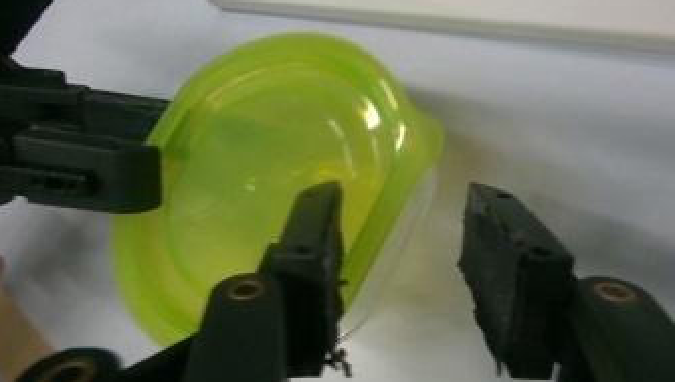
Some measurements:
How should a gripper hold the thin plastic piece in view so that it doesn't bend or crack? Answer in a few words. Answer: Gently, by its rim
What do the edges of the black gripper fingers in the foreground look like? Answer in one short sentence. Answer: They look rough and ragged, with frayed bits sticking out.
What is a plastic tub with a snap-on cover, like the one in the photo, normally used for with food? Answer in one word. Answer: Storage
The spot at (304, 324) or the container located at (253, 160): which one is nearer the camera? Answer: the spot at (304, 324)
